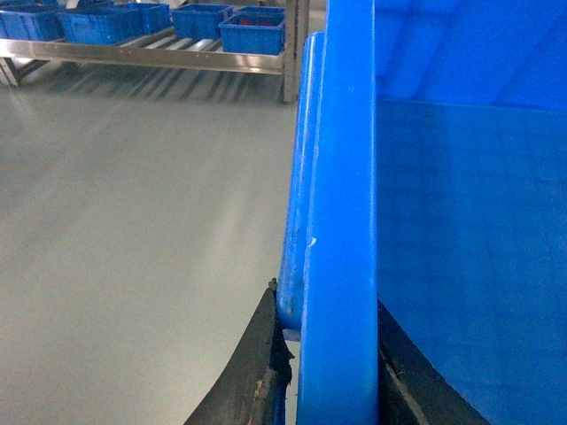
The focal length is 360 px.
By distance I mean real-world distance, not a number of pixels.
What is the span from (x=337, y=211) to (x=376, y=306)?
0.022 meters

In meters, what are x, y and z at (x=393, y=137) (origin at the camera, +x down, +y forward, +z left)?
(-0.065, 0.279, -0.080)

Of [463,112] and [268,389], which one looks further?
[463,112]

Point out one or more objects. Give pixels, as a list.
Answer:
- low metal roller rack (160, 55)

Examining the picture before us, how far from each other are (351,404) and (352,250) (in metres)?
0.029

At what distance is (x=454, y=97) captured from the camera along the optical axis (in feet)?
0.926

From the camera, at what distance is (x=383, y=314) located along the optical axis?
87 mm

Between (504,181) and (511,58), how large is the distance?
0.280 feet

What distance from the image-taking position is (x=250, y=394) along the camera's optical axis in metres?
0.068

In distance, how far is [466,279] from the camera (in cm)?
24.0

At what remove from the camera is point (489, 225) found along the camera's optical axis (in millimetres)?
254

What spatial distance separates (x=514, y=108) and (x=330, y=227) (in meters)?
0.283

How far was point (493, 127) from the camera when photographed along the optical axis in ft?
0.925

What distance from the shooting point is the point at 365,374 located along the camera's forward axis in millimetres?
66

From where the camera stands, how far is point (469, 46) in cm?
23.8

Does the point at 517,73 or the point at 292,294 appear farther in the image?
the point at 517,73

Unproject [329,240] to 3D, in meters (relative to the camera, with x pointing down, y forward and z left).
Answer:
(0.004, 0.077, -0.008)

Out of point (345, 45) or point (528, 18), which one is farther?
point (528, 18)
